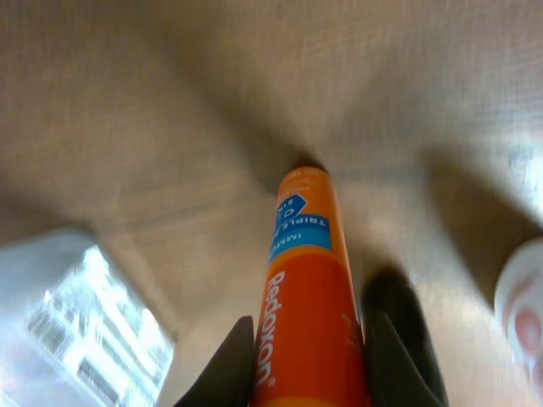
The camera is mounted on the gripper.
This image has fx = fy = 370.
Not the pixel distance, the real one: how far is the surface at <500, 315> from the surface at <534, 102>?
A. 46.0 centimetres
B. 5.6 centimetres
C. 22.8 centimetres
D. 11.3 centimetres
D. 11.3 centimetres

How far is the surface at <180, 95> from where the picture was taken?
A. 27.8 centimetres
B. 10.1 centimetres
C. 16.7 centimetres
C. 16.7 centimetres

Which of the surface at <500, 315> or the surface at <534, 102> is the shorter distance from the camera?
A. the surface at <500, 315>
B. the surface at <534, 102>
B. the surface at <534, 102>

